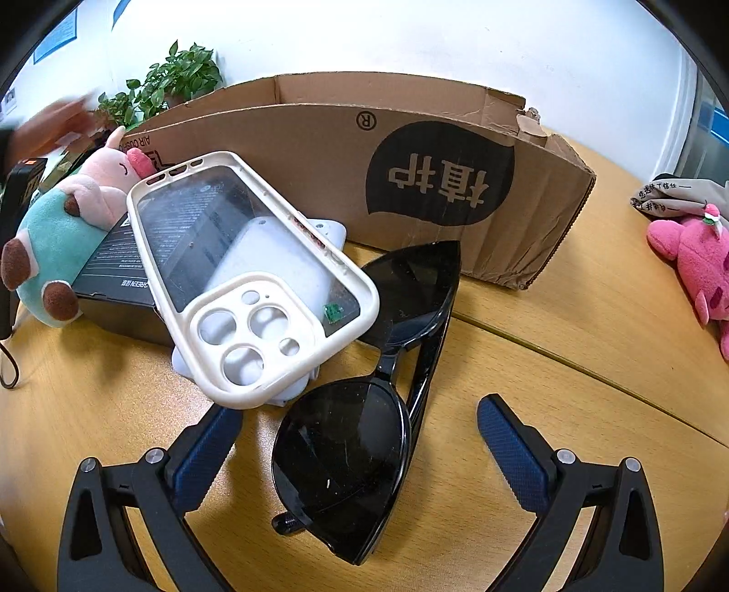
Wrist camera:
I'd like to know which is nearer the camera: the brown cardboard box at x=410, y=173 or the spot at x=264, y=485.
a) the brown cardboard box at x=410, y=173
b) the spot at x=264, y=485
b
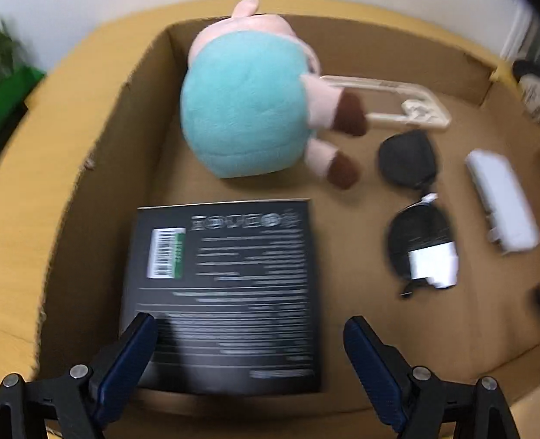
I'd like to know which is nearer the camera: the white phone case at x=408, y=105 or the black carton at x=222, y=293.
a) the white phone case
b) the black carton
b
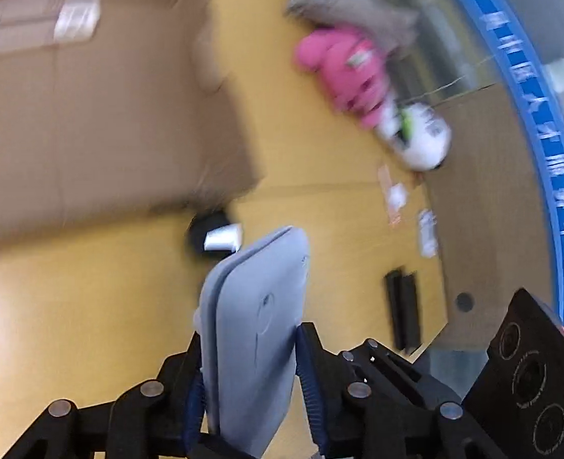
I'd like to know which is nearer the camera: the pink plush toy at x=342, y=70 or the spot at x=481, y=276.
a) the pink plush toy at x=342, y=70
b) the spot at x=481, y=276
a
